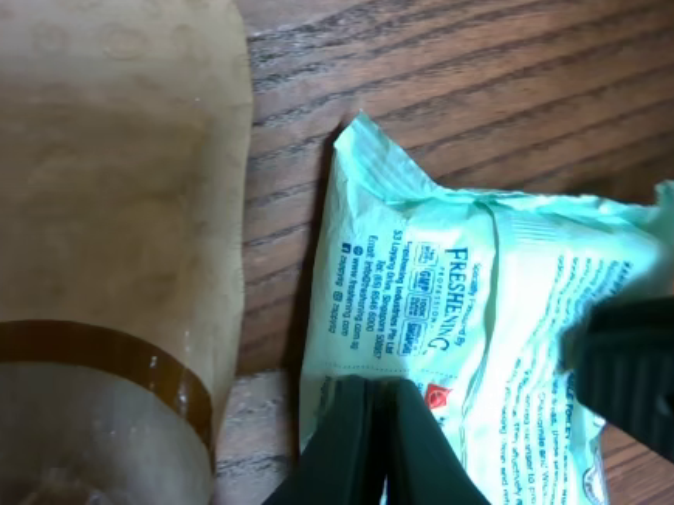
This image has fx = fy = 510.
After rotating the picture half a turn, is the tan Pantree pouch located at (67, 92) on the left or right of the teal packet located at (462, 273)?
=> right
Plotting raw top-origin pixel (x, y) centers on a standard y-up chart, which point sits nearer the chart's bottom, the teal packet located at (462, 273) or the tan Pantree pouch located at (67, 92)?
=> the tan Pantree pouch
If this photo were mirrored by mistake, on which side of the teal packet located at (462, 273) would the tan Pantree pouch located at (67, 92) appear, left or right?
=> right
